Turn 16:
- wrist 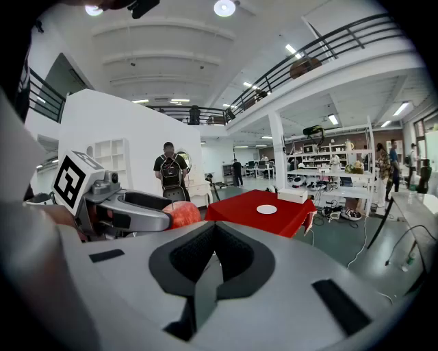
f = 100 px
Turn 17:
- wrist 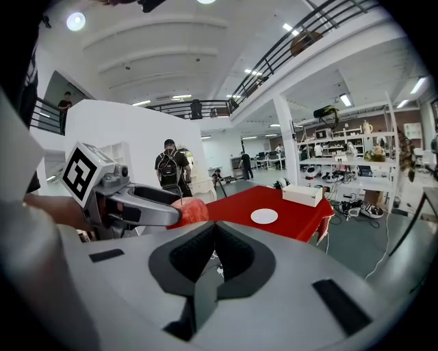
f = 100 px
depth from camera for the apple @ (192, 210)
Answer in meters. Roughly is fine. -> 0.16 m
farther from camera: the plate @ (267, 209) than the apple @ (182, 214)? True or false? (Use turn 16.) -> True
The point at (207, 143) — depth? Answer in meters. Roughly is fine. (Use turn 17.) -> 5.05 m
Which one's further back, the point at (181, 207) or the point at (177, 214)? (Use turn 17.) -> The point at (181, 207)
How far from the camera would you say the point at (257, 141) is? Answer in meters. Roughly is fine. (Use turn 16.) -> 6.39 m
